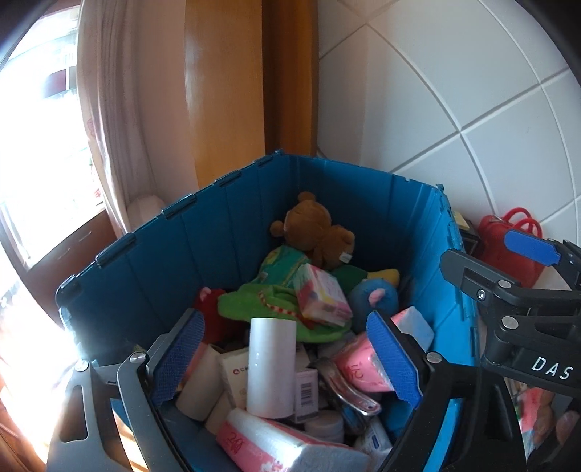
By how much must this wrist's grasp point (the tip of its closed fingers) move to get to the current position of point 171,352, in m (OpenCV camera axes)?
(-0.047, 0.009, -0.053)

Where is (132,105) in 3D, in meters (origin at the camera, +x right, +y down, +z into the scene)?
(-0.830, -0.770, 0.815)

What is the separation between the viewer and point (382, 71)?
439mm

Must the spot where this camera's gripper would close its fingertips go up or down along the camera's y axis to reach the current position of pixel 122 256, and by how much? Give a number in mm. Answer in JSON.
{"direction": "up", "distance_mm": 23}

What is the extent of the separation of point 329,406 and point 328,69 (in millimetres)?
770

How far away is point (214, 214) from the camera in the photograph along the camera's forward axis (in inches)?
14.37

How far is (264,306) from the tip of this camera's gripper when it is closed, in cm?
19.9

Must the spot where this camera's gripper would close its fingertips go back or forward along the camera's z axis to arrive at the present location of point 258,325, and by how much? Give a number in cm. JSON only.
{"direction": "forward", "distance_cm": 7.3}

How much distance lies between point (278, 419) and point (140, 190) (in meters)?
1.352

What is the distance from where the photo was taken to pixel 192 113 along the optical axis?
60.7 centimetres

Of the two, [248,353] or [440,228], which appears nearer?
[248,353]

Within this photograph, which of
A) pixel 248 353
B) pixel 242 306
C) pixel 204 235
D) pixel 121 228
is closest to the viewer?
pixel 248 353

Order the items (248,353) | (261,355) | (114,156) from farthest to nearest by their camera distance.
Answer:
(114,156) → (248,353) → (261,355)

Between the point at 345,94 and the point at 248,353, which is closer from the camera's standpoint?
the point at 248,353

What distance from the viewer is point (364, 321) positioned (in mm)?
319

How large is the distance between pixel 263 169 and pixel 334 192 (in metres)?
0.186

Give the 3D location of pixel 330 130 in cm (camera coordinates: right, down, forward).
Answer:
(13.8, -36.1, 61.6)

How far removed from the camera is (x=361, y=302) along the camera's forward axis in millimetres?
332

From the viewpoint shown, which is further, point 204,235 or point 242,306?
point 204,235

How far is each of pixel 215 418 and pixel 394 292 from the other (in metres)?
0.323

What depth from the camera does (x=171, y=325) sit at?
0.313 metres

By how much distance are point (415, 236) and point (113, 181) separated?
1.190 metres

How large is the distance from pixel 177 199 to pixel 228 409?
3.945 feet

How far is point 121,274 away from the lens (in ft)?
0.749

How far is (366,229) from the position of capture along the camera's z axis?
0.533 metres

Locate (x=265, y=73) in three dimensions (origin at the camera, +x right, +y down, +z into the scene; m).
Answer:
(-0.054, -0.461, 0.461)

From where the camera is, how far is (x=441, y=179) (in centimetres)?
53.7
